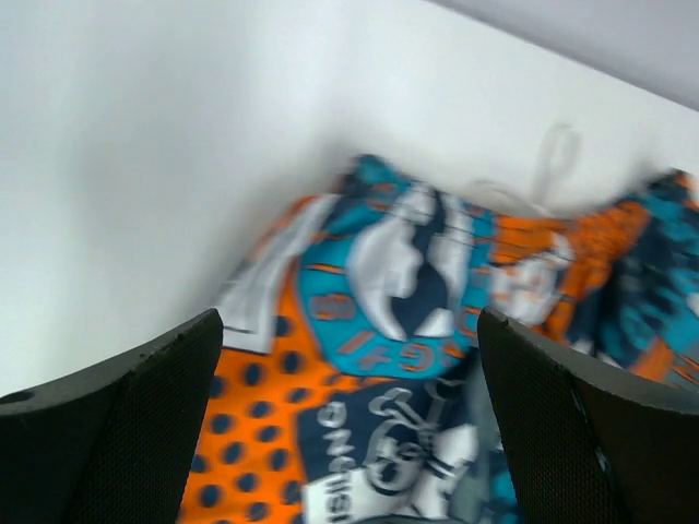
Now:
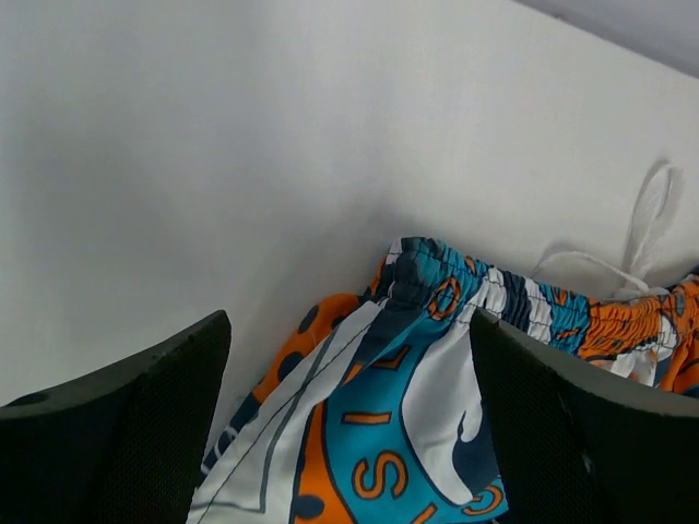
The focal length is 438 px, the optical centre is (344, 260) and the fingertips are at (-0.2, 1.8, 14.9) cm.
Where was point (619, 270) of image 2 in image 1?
[528, 201]
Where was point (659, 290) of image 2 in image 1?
[557, 217]
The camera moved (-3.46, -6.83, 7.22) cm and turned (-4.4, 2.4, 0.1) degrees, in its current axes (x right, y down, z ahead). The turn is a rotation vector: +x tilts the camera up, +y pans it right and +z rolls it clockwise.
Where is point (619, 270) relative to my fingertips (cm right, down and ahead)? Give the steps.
Same point in image 1: (528, 201)
Lens distortion: small
Without the rotation = (528, 201) rotated by (4.4, -2.4, -0.1) degrees = (509, 167)
Disparity in x = 509 - 619 = -110 px
Pixels from centre = 509 - 344 = 165 px
Depth = (focal length × move right - pixels from centre × move ahead) / disparity = (438 × (-3.46) - 165 × 7.22) / (-110) = (-1515.48 - 1191.3) / (-110) = -2706.78 / (-110) = 24.6 cm
Right of the camera ≈ 15.8 cm
Down from the camera ≈ 0.6 cm
Offset = (right, down, depth) - fingertips = (15.8, 0.6, 24.6) - (-0.2, 1.8, 14.9) = (16.0, -1.2, 9.7) cm
Would the fingertips close on that exact spot? no
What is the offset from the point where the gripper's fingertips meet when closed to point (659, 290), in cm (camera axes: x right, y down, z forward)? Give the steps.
Same point in image 1: (557, 217)
Lens distortion: small
Without the rotation = (557, 217) rotated by (4.4, -2.4, -0.1) degrees = (537, 184)
Disparity in x = 537 - 659 = -122 px
Pixels from centre = 537 - 344 = 193 px
Depth = (focal length × move right - pixels from centre × move ahead) / disparity = (438 × (-3.46) - 193 × 7.22) / (-122) = (-1515.48 - 1393.46) / (-122) = -2908.94 / (-122) = 23.8 cm
Right of the camera ≈ 17.5 cm
Down from the camera ≈ 1.7 cm
Offset = (right, down, depth) - fingertips = (17.5, 1.7, 23.8) - (-0.2, 1.8, 14.9) = (17.7, -0.1, 8.9) cm
Would the fingertips close on that exact spot? no
